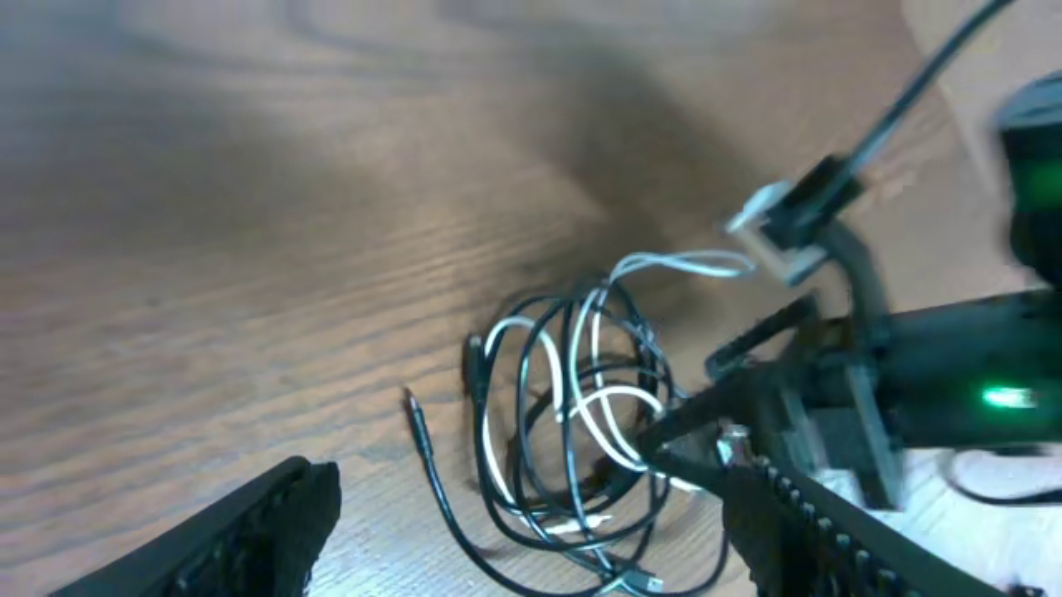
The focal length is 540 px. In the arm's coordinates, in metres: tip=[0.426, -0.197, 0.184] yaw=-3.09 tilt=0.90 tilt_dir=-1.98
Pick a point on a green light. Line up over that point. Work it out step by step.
Green light: at (1001, 397)
Where the gripper would land: (334, 482)
Gap right in the image ~ 0.185 m
Gap up in the image ~ 0.030 m
Image right, in the arm's axes = (cos(yaw), sin(yaw)) = (cos(-3.09), sin(-3.09)) = (-0.999, -0.052)
Image up, in the arm's axes = (-sin(yaw), cos(yaw)) = (0.052, -0.999)
Move = gap right * image right + gap up * image up = 0.185 * (-0.999, -0.052) + 0.030 * (0.052, -0.999) = (-0.183, -0.040) m
Goal = tip + move = (0.426, -0.197) + (-0.183, -0.040) = (0.243, -0.237) m
Distance to move = sqrt((-0.183)**2 + (-0.040)**2) = 0.187 m
Lined up to begin with (within 0.02 m)? 0.187 >= 0.02, so no
